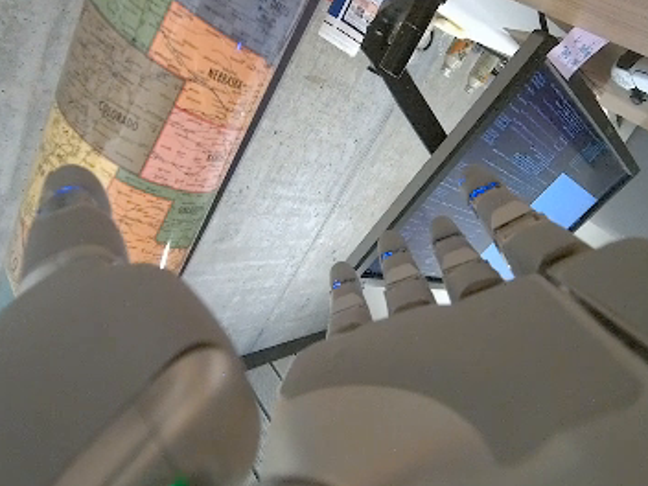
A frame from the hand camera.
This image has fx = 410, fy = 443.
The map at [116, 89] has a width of 6.5 cm.
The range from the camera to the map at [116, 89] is 22.0 cm.
